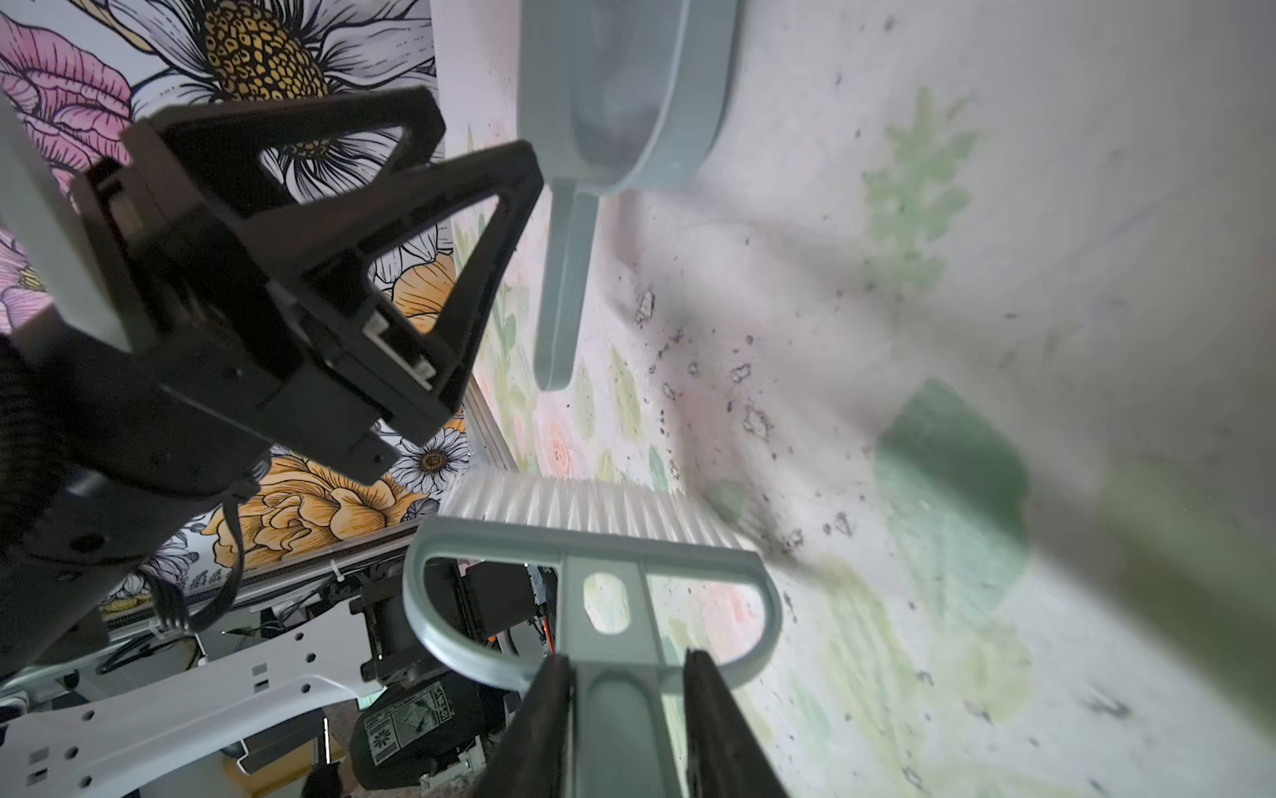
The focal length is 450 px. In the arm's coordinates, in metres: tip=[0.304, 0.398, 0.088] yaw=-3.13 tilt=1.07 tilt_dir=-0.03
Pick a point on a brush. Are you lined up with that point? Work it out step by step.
Brush: pixel (594, 572)
Going straight down, the gripper lands at: (652, 661)
Error right in the image: about -0.029 m
Error up in the image: about 0.000 m
Image right, in the arm's axes = (cos(yaw), sin(yaw)) = (cos(-3.13), sin(-3.13)) = (-1.000, -0.012)
Image up, in the arm's axes = (-sin(yaw), cos(yaw)) = (0.012, -1.000)
Move = error right * image right + error up * image up = -0.029 * (-1.000, -0.012) + 0.000 * (0.012, -1.000) = (0.029, 0.000) m
Target = tip + move = (0.304, 0.398) + (0.029, 0.000) = (0.333, 0.398) m
Length of the move = sqrt(0.029^2 + 0.000^2) = 0.029 m
Lined up (within 0.02 m)? 0.029 >= 0.02, so no
